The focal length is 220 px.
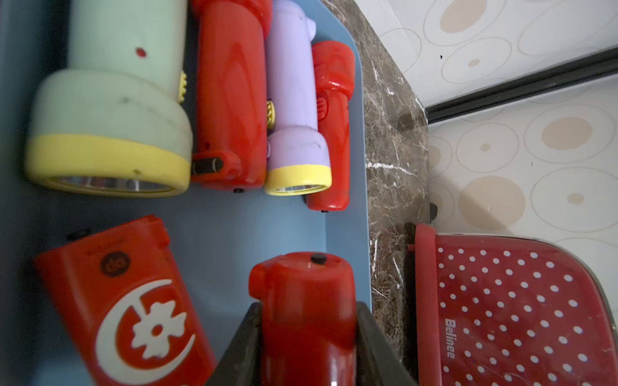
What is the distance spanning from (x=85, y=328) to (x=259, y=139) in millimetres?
93

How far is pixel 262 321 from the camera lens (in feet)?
0.25

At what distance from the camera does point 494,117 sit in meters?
0.47

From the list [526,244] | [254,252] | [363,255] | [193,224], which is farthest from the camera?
[526,244]

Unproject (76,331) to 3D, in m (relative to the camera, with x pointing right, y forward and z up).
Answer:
(-0.071, 0.067, -0.040)

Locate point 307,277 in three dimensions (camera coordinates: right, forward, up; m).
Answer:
(0.000, 0.070, -0.026)

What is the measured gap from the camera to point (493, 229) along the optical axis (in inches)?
17.06

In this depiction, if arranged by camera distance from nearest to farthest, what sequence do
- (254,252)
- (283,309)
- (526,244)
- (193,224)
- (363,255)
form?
1. (283,309)
2. (193,224)
3. (254,252)
4. (363,255)
5. (526,244)

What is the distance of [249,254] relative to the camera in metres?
0.14

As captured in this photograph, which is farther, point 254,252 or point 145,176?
point 254,252

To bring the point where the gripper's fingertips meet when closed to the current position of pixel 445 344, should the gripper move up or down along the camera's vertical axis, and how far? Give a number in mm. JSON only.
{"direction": "down", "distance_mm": 136}

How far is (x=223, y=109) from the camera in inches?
4.05

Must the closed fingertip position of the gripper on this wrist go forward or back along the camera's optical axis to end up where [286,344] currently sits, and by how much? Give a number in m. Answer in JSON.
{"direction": "back", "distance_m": 0.027}

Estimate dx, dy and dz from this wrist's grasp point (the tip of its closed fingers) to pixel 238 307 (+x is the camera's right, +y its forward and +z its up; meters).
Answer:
(-0.043, 0.040, -0.017)

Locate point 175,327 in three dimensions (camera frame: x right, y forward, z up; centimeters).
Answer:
(-5.0, 8.3, -4.9)

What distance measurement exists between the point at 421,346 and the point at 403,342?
2.5cm

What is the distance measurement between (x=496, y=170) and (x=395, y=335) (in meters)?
0.39

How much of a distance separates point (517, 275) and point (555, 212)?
0.767 ft

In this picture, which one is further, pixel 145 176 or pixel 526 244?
pixel 526 244

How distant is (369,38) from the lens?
11.97 inches

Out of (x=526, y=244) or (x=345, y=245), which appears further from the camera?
(x=526, y=244)

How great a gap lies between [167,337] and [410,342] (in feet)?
1.18

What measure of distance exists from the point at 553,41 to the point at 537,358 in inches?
17.68

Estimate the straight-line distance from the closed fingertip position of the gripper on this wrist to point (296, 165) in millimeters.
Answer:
71

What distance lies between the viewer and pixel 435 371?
28.0 cm

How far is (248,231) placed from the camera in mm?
144

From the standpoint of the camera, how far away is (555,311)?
9.28 inches
